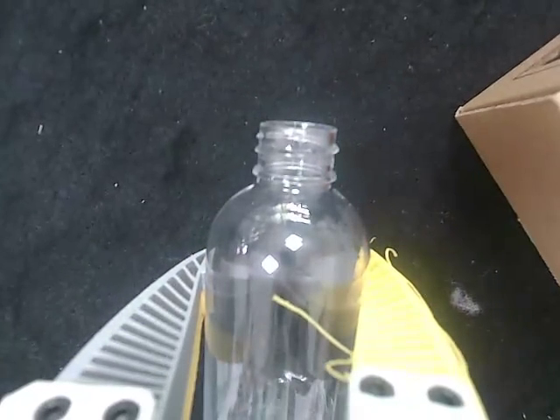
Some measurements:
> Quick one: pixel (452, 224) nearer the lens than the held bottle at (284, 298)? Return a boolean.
false
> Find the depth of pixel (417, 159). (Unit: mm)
154
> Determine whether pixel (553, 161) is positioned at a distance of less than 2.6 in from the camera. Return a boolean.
false
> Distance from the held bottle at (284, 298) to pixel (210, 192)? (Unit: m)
0.07
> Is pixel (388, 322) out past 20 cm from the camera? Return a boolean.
false
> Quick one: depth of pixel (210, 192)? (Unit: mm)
152
